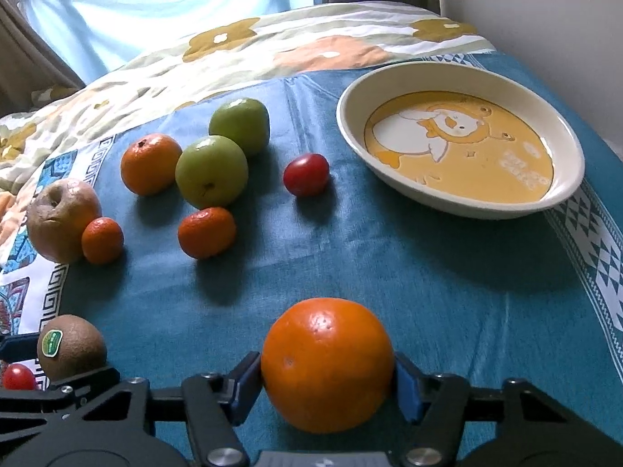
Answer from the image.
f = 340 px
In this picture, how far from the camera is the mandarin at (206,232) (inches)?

7.9in

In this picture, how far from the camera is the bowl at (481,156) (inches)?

9.2in

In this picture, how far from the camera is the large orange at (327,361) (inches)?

4.4in

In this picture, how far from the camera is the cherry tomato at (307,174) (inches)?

8.7in

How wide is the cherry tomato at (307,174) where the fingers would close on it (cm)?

3.1cm

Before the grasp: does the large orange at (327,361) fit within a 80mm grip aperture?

yes

